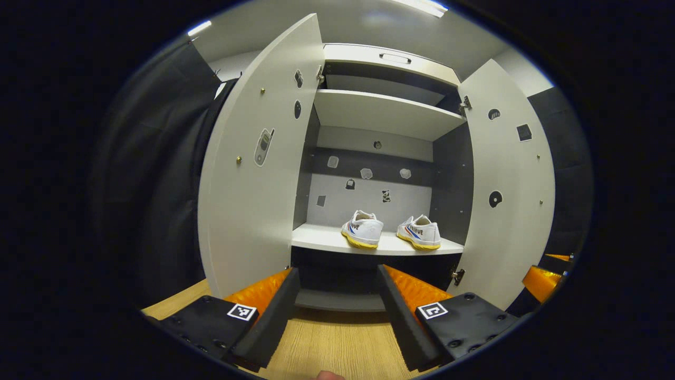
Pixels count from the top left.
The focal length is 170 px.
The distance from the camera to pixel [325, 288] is forty-seven centimetres.
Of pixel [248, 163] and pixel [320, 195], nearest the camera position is pixel [248, 163].
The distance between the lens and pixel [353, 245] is thirty-six centimetres.
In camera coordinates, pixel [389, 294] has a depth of ten centimetres.
